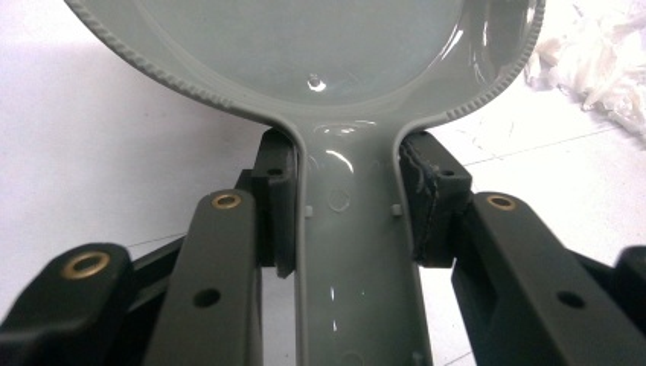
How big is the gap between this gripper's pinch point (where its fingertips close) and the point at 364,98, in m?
0.03

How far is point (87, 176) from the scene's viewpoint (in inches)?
6.05

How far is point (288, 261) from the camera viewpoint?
8.6cm

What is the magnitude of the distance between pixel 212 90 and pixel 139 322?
63 mm

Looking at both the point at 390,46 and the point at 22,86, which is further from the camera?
the point at 22,86

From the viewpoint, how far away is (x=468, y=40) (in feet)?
0.45

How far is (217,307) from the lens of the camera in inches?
2.03

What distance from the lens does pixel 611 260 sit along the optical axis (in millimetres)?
199

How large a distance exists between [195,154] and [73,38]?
104mm

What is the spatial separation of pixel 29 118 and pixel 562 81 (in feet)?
1.19

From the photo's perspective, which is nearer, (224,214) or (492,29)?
(224,214)

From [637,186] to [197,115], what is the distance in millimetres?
302

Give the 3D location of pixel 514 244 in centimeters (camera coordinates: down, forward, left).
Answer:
(1.2, 6.5, -3.8)

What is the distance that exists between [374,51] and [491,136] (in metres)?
0.14

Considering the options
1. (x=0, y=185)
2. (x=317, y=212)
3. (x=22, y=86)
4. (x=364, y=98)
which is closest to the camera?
(x=317, y=212)

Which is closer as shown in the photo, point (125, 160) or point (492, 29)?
point (492, 29)

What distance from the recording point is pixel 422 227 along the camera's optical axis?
0.280 feet

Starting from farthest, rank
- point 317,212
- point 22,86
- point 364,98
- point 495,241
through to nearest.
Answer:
point 22,86 > point 364,98 > point 317,212 > point 495,241

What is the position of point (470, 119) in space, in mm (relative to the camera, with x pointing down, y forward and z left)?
(-44, 231, -103)

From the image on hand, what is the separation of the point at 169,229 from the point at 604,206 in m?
0.27

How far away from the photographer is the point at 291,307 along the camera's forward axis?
147 millimetres

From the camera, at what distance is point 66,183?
150 mm

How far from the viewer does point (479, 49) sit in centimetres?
13.4

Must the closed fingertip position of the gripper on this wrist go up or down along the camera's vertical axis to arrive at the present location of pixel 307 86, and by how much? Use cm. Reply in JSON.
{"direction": "up", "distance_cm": 3.1}

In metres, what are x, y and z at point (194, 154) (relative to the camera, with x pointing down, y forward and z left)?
(-0.015, 0.171, 0.067)

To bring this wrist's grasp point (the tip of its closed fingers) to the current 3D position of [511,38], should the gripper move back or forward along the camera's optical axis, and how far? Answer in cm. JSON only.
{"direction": "forward", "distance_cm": 1.9}

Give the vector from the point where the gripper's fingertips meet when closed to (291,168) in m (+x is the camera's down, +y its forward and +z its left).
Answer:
(0.001, -0.020, 0.013)
